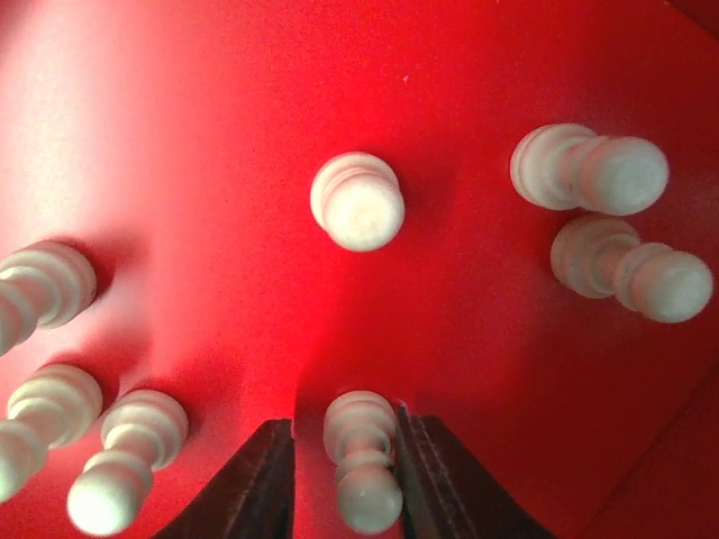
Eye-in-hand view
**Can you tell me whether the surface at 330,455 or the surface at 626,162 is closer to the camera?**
surface at 626,162

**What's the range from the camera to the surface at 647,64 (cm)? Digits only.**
9.0

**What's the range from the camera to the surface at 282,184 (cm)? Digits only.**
8.9

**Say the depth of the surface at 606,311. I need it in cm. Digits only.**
10.2

